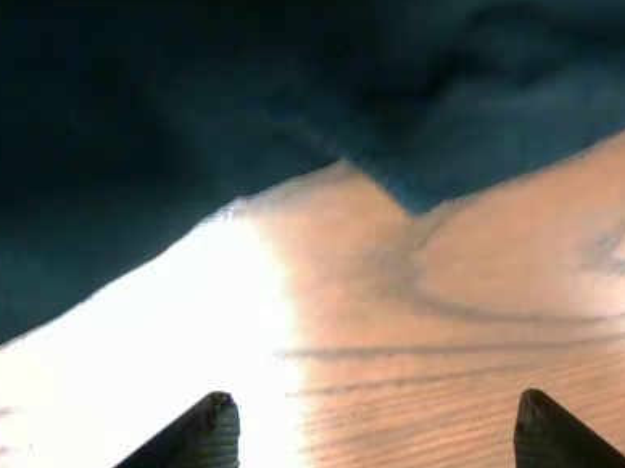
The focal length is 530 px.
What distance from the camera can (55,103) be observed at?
13.2cm

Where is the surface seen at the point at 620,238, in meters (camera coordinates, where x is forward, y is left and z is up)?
(0.207, -0.129, -0.002)

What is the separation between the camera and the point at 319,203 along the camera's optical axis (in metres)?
0.162

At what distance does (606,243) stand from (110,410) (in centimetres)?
19.4

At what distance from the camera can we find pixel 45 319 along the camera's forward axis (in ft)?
0.487

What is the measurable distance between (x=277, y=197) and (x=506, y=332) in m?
0.113

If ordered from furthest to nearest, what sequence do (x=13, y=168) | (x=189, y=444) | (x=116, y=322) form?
(x=116, y=322)
(x=13, y=168)
(x=189, y=444)

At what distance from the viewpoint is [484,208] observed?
0.591 ft

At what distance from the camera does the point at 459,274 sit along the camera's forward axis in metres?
0.188

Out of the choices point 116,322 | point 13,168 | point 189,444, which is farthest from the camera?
point 116,322

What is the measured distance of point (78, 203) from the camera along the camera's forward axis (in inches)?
5.42

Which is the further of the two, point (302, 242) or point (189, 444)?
point (302, 242)

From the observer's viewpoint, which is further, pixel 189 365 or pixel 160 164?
pixel 189 365

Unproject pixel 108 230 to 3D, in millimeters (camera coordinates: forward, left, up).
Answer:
(143, 53, 1)

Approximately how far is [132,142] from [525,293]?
153mm

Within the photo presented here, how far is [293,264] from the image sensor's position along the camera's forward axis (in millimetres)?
167

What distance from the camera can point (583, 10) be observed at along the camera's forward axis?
0.162m

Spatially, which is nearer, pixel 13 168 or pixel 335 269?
pixel 13 168

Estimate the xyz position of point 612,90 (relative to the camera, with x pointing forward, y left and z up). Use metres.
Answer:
(0.176, -0.108, 0.051)

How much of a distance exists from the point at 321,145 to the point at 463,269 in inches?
2.90

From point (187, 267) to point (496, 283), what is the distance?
11.4 centimetres

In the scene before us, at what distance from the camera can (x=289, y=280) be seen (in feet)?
0.552

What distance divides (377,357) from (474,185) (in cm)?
7.1
